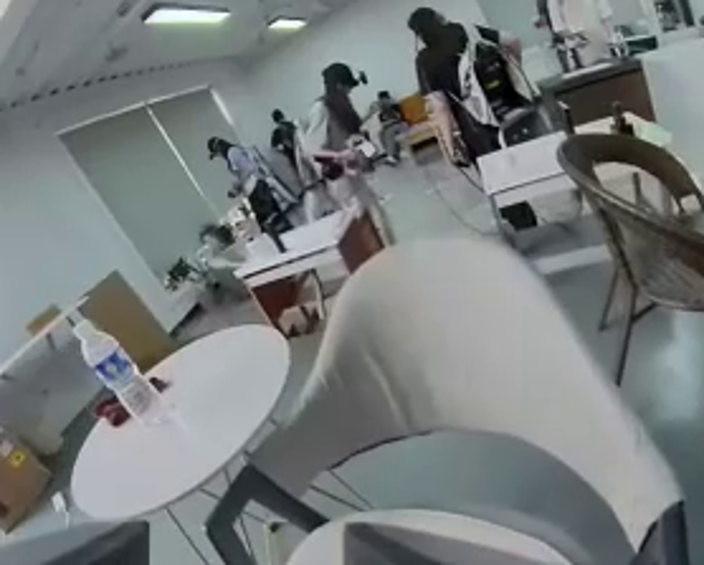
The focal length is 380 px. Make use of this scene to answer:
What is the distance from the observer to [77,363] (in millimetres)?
2458

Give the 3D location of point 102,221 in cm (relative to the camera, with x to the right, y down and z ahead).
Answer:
(-239.0, -67.5, 321.8)

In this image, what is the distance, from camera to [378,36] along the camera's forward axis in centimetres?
556.5

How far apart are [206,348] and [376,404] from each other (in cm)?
42.9

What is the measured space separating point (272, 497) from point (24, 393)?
2.691 m

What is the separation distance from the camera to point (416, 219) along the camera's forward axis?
3755 millimetres

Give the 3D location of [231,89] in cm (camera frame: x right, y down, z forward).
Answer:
(-171.5, -305.3, 552.6)

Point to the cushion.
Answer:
(507, 530)

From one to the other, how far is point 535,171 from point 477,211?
2.059m

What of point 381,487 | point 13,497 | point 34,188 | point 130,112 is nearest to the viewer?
point 381,487

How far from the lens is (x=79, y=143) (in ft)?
10.518

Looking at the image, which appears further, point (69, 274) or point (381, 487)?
point (69, 274)

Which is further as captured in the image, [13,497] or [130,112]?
[130,112]

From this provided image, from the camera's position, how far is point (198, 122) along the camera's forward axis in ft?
16.263

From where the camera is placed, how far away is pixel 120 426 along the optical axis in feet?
2.017

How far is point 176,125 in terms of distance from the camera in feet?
14.953

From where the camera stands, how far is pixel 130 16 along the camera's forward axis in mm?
2594

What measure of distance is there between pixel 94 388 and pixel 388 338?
3.033 m
